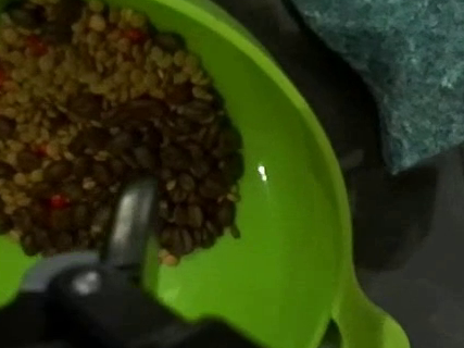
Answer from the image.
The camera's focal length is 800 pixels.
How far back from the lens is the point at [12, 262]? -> Roughly 31.0 cm
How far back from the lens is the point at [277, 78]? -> Roughly 20.6 cm
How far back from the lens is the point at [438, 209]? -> Roughly 33.9 cm
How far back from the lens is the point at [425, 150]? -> Roughly 30.2 cm
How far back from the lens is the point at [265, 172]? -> Roughly 28.3 cm
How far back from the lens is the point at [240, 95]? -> Roughly 26.8 cm
